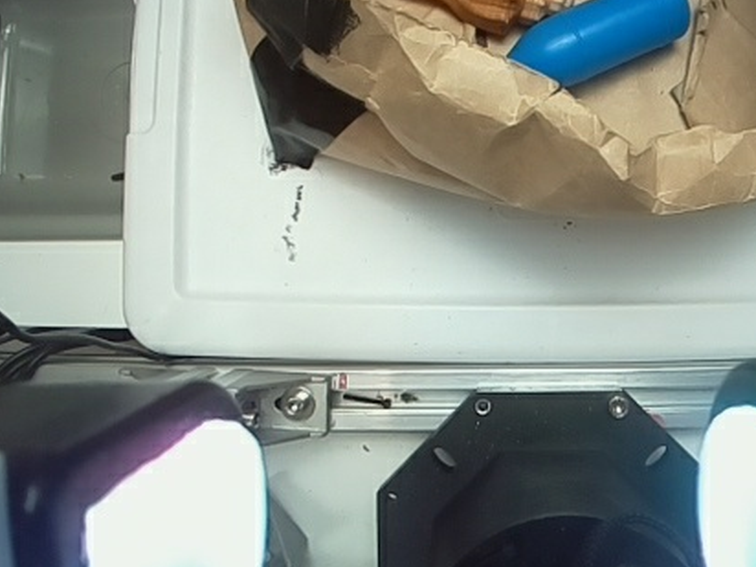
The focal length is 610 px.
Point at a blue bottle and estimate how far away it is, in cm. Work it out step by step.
Pixel: (610, 28)
Edges: (587, 0), (616, 69)
Apparent size = √((616 − 587)² + (69 − 0)²) = 75 px
Actual size ≈ 3.4 cm
Distance from the camera = focal length × actual size / apparent size = 610 × 3.4 / 75 = 27.7 cm
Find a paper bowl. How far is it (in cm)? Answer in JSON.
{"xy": [455, 101], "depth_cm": 18.2}
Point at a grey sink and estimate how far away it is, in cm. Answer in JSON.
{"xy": [11, 101], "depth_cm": 30.6}
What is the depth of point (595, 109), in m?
0.291
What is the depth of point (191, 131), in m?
0.294
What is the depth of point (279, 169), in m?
0.292
